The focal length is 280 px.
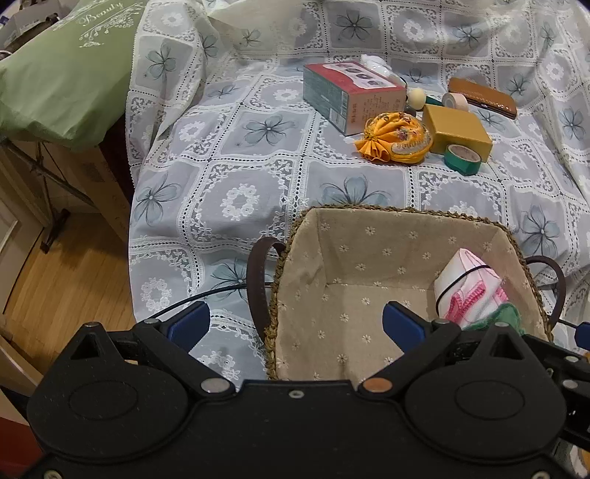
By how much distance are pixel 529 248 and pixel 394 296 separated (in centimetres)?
18.1

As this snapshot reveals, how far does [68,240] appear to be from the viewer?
110.0 cm

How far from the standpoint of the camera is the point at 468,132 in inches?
11.40

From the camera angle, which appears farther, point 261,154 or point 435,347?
point 261,154

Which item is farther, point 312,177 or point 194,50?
point 194,50

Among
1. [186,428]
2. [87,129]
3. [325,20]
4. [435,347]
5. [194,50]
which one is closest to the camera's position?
[186,428]

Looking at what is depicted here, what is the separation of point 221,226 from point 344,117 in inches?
7.98

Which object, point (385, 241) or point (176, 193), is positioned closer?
point (385, 241)

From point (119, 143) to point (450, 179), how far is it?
497mm

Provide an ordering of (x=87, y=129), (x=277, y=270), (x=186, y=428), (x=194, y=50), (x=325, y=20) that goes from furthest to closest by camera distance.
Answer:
(x=325, y=20) > (x=194, y=50) > (x=87, y=129) > (x=277, y=270) > (x=186, y=428)

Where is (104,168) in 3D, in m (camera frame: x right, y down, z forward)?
(-0.378, -0.140, 0.432)

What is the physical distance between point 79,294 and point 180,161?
3.349 feet

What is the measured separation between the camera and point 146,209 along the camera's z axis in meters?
0.31

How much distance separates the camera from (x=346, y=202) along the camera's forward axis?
0.28 metres

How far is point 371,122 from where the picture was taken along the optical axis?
11.95 inches

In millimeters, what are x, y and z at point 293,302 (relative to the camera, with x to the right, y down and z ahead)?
(-3, 48, 209)

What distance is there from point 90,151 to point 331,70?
458 millimetres

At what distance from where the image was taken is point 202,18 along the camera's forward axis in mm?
413

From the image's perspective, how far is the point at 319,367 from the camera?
234 mm

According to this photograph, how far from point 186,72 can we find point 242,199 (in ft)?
0.99

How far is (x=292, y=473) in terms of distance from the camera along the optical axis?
0.03 metres

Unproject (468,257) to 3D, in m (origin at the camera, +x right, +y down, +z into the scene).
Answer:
(0.175, 0.018, 0.240)

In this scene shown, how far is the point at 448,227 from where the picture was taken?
255mm
